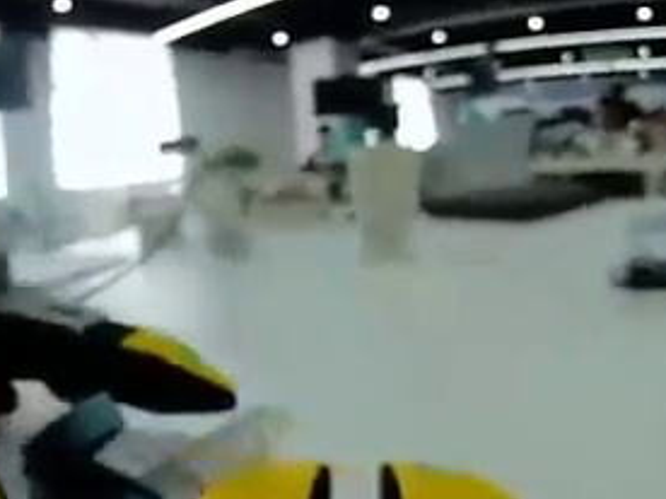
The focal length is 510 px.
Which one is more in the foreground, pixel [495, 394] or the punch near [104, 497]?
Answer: The punch near [104, 497].
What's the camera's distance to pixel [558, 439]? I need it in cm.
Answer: 18.5 cm.
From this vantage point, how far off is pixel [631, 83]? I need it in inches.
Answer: 188.2 in.
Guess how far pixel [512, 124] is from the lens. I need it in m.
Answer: 1.465 m.
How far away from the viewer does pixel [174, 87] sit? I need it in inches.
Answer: 207.7 in.
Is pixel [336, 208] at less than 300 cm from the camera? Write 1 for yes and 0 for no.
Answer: 1
